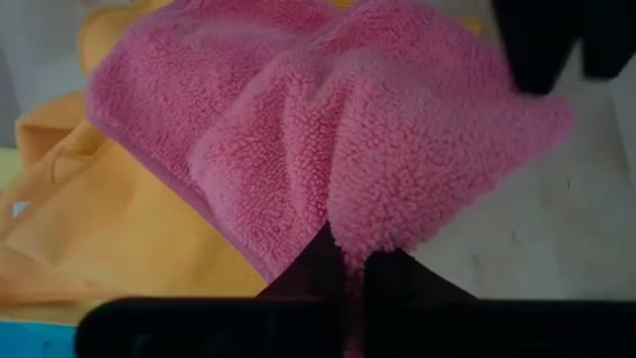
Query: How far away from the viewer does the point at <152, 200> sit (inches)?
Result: 6.7
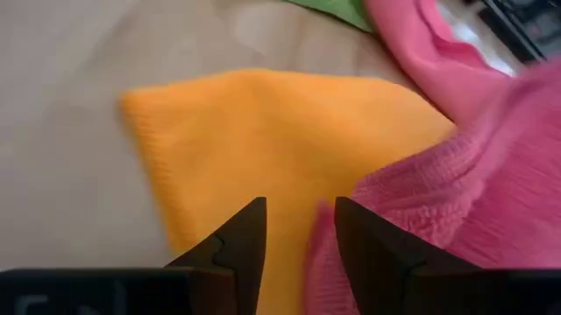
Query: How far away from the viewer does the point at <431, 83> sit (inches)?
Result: 10.2
